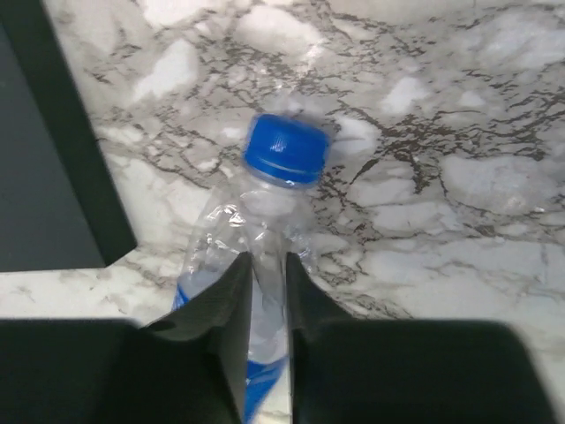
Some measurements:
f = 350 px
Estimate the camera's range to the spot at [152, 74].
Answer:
Roughly 15.8 cm.
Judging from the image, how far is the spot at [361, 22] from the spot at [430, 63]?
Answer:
Roughly 2.9 cm.
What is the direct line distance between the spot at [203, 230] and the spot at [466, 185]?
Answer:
Roughly 12.1 cm.
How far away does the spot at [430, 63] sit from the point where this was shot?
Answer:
Roughly 12.3 cm.
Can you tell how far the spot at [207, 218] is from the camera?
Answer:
Roughly 17.4 cm.
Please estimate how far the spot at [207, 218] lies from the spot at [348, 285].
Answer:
Roughly 7.7 cm.
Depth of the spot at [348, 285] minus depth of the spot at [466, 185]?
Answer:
Roughly 3.4 cm.
